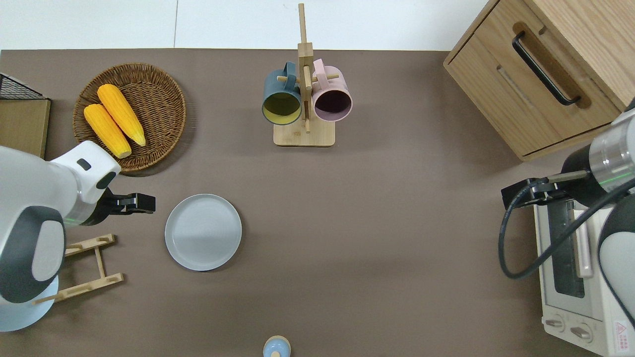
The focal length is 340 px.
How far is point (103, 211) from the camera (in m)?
0.549
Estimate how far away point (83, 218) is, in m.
0.507
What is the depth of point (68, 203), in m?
0.463
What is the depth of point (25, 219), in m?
0.385
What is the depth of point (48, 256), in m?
0.406
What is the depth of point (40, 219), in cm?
39.5
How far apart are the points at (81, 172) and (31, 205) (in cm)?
10.7
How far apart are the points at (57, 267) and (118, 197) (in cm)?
18.6
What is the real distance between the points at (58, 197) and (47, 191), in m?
0.026
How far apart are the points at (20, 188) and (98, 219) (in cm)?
17.8
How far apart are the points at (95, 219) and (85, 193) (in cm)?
7.7
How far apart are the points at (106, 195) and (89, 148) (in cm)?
8.4
